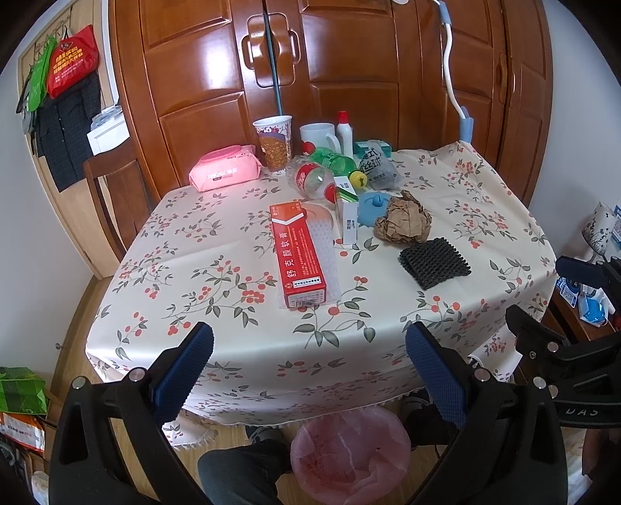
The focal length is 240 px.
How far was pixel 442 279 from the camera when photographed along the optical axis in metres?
0.250

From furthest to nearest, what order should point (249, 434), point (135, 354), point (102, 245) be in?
point (102, 245)
point (249, 434)
point (135, 354)

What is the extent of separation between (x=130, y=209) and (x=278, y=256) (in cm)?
87.2

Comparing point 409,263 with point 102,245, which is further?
point 102,245

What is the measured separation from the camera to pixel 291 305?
0.238 meters

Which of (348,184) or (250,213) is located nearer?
(348,184)

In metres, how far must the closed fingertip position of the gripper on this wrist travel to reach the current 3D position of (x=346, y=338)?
0.114

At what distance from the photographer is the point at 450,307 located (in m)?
0.231

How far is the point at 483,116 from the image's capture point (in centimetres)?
52.4

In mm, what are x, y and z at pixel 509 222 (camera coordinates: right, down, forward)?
(379, -68, 325)

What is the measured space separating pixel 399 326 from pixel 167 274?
1.079 feet

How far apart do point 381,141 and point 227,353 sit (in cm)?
59.9

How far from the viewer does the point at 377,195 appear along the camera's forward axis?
363mm

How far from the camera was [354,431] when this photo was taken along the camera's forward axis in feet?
1.997

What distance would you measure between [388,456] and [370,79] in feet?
3.230

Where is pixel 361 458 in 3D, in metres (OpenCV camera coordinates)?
(0.176, 0.648, 0.559)

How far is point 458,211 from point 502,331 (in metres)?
0.302

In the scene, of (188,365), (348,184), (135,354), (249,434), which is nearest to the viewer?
(188,365)

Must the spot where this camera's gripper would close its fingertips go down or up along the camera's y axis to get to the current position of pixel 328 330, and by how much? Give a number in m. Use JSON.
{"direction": "down", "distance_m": 0.038}

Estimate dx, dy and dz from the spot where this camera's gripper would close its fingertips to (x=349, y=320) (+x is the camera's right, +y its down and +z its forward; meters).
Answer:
(0.044, 0.029, 0.108)

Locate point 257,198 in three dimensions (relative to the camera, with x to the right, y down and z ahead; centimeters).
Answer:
(-9.8, -11.9, 45.9)

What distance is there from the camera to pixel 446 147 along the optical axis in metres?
0.505

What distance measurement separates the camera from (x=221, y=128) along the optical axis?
503mm

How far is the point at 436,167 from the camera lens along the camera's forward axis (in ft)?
1.592

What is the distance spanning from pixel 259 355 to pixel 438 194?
0.418 metres

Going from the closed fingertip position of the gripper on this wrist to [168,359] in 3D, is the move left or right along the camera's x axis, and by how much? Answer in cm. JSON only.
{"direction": "left", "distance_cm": 5.5}

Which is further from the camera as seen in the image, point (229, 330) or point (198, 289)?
point (198, 289)
